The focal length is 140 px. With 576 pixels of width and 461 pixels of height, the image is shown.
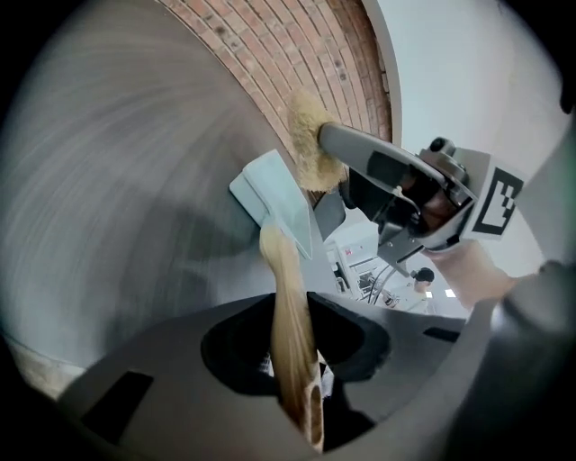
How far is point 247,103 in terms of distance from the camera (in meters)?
0.379

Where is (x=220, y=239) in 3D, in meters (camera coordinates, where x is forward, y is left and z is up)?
(0.109, 0.059, -0.010)

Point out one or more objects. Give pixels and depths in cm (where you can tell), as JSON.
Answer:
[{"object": "handle", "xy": [286, 306], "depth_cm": 8.3}, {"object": "bristles", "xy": [306, 145], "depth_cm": 11.3}, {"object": "tilted pan", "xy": [269, 194]}]

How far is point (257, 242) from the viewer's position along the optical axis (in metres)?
0.157

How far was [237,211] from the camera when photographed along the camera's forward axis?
0.471 ft

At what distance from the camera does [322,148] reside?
0.111 m

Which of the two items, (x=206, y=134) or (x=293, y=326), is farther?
(x=206, y=134)

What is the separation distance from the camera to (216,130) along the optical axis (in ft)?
0.517

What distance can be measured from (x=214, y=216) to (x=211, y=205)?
0.036ft

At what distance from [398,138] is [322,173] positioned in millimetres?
927

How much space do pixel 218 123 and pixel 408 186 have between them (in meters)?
0.256

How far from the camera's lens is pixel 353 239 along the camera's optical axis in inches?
57.94

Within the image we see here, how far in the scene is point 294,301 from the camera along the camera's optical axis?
87 millimetres

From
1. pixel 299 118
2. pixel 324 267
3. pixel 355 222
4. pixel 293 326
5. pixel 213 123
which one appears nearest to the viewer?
pixel 293 326

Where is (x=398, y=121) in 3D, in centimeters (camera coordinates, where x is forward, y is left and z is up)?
(51.7, -60.0, 58.9)

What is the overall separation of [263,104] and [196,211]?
0.695 meters

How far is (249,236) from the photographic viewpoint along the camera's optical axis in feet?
0.485

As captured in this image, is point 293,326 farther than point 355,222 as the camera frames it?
No
